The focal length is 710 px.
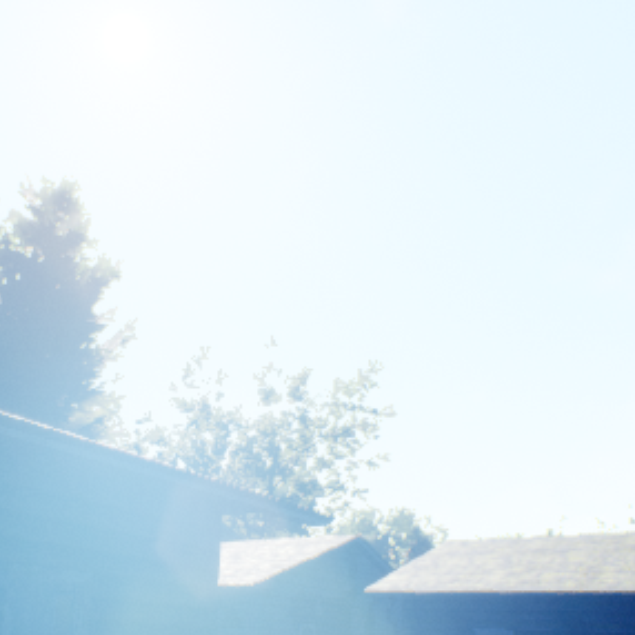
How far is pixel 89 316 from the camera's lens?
60.8 ft

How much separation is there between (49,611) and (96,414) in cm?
989

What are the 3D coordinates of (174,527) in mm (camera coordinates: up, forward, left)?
(-2488, 7962, 1699)

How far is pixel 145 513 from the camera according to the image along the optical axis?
7.61m

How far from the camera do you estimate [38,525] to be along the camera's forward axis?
6.33 meters

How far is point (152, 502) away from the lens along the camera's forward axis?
7742 mm

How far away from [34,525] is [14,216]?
16109 millimetres

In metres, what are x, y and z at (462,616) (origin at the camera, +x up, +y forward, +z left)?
(-8.39, 19.64, -3.97)

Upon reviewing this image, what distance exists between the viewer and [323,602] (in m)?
23.0

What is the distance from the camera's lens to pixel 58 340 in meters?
17.7

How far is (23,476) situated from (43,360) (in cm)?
1304

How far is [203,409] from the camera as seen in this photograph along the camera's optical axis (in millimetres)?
46540

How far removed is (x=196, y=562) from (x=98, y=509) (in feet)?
5.52

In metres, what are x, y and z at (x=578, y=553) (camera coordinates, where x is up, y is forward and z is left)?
(-6.96, 21.15, -7.36)

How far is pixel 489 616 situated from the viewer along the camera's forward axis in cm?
1931

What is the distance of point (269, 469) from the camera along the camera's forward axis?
48.6 metres
